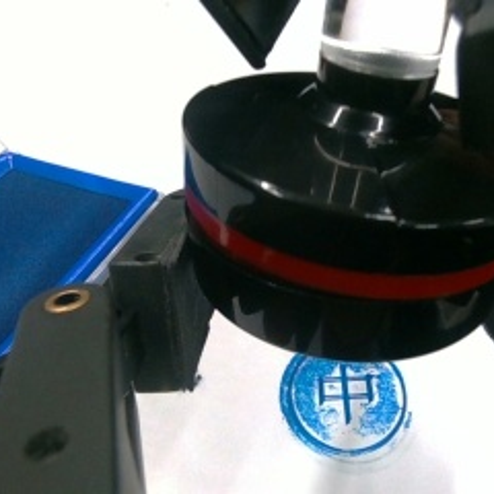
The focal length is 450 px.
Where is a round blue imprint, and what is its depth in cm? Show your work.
Pixel: (340, 396)
Edge pixels: (281, 404), (406, 413)
Size in pixels = sqrt((406 - 281)**2 + (413 - 404)**2) = 125 px
Actual size ~ 4.1 cm
Distance from the camera = focal length * actual size / size in pixels = 450 * 4.1 / 125 = 14.8 cm
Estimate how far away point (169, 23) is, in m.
0.35
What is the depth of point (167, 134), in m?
0.25
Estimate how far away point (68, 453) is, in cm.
3.9
